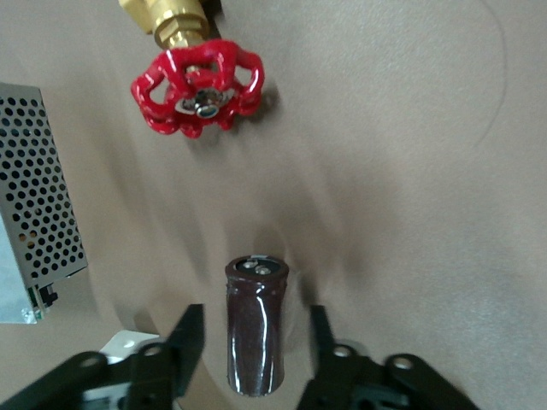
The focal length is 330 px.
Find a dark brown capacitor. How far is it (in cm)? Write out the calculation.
Location: (255, 328)
Opposite edges: (227, 325), (281, 325)
Span in the image = 281 - 227 = 54 px
Physical span ≈ 2.5 cm
Depth = focal length * physical span / span in the image = 330 * 2.5 / 54 = 15.3 cm
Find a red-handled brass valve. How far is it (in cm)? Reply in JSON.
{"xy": [197, 90], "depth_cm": 11.5}
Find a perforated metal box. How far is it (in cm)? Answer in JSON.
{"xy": [38, 231], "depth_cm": 17.7}
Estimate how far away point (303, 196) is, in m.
0.16
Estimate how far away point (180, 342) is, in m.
0.12
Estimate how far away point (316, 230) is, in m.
0.16
